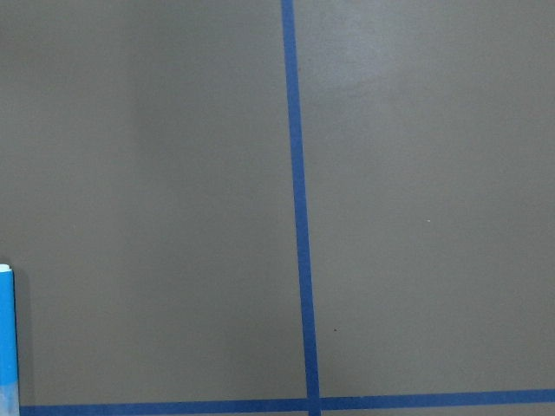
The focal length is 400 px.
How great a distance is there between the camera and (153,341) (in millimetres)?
319

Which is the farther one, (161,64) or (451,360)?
(161,64)

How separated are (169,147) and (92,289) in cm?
13.2

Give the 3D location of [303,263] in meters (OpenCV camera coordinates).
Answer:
(0.021, 0.045, 0.315)

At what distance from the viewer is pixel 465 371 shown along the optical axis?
0.987ft

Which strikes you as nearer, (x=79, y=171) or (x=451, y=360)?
(x=451, y=360)

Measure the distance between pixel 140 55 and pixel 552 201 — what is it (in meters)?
0.35

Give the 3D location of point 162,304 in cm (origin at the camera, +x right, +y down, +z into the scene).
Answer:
(-9.2, 7.9, 32.1)

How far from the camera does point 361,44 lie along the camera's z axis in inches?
12.63

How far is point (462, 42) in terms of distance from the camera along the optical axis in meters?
0.32

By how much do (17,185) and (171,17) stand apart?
0.627ft

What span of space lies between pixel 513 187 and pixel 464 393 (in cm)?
16.0

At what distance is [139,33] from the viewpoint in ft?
1.10

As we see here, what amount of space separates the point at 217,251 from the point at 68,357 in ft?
0.49

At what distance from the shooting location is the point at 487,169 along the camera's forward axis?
0.31 metres

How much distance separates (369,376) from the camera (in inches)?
12.03

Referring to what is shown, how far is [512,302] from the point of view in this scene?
30.1cm

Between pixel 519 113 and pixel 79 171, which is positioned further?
pixel 79 171

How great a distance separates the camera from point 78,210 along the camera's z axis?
330mm

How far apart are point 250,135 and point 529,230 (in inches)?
8.95

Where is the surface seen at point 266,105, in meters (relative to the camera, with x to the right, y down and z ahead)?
(-0.009, -0.082, 0.324)
